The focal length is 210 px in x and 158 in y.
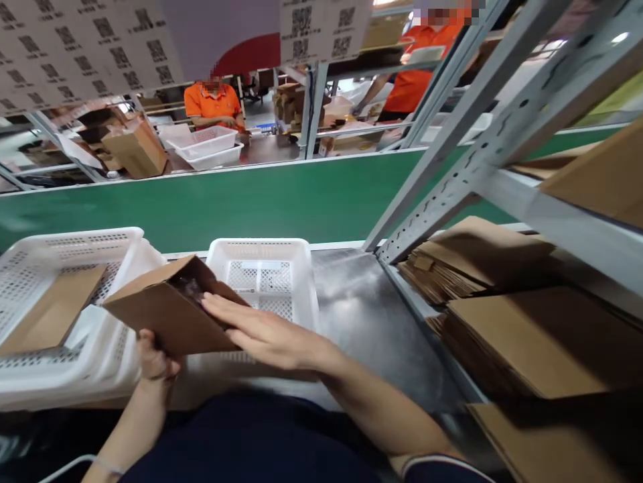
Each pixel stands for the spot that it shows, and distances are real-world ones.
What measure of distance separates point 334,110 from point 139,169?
1826mm

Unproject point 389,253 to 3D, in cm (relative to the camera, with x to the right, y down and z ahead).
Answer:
(20.9, 5.5, 84.9)

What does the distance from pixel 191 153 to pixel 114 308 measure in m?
1.337

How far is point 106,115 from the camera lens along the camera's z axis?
129.8cm

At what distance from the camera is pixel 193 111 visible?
132.4cm

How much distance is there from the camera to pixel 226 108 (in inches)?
55.48

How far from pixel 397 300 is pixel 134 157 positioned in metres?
1.597

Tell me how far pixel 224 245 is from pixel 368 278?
1.709ft

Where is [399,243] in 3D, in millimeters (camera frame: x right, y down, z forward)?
(217, 7, 783)

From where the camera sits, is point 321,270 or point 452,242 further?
point 321,270

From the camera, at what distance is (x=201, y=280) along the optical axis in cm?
26.8

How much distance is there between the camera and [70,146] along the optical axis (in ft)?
2.697

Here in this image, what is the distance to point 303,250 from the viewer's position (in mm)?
669

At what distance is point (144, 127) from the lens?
101.5 centimetres

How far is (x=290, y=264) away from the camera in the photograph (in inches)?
29.76

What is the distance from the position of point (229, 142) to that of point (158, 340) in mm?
1442

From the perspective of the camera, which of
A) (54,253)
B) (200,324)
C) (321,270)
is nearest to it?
(200,324)

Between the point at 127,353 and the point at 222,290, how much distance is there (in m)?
0.236

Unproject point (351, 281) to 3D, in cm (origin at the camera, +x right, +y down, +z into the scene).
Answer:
(9.0, 18.3, 82.1)

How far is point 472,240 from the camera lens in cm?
69.0

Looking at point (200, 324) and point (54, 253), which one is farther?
point (54, 253)

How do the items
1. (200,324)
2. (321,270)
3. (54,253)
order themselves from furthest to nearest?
(321,270) → (54,253) → (200,324)
